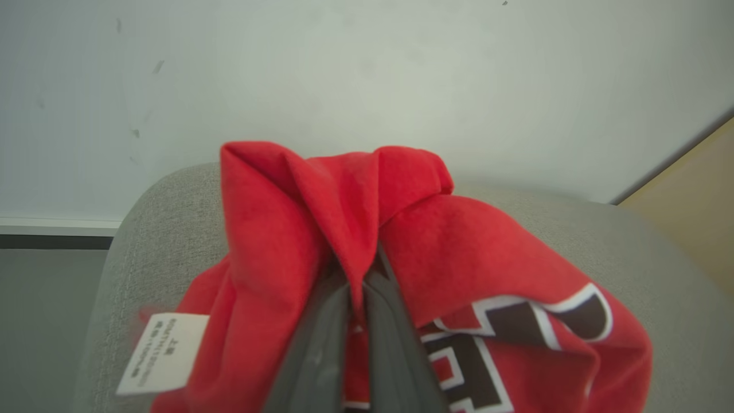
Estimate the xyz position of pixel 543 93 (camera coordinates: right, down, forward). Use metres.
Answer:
(0.265, -0.206, 0.406)

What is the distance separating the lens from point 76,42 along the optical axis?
25.2 centimetres

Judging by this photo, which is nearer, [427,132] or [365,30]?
[365,30]

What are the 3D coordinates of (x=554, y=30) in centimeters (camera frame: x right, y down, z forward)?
(23.7, -25.2, 33.4)

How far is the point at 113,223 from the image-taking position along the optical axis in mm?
435

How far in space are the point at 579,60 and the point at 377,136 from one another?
30.3 centimetres

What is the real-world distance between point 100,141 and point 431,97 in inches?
17.37

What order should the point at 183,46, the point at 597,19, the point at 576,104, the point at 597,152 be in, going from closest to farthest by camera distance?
the point at 183,46 → the point at 597,19 → the point at 576,104 → the point at 597,152

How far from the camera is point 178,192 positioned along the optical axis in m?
0.217

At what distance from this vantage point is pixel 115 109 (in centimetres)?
31.2

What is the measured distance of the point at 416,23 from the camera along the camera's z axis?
306mm

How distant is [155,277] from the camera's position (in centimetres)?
17.6

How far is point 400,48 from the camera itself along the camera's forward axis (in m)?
0.324

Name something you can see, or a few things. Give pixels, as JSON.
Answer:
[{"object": "seat", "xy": [631, 241]}, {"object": "red clothing", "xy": [276, 229]}]

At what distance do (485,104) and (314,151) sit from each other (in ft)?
0.871

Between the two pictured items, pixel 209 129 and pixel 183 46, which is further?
pixel 209 129

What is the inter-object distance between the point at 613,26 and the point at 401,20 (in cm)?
29.0

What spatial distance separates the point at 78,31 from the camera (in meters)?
0.246
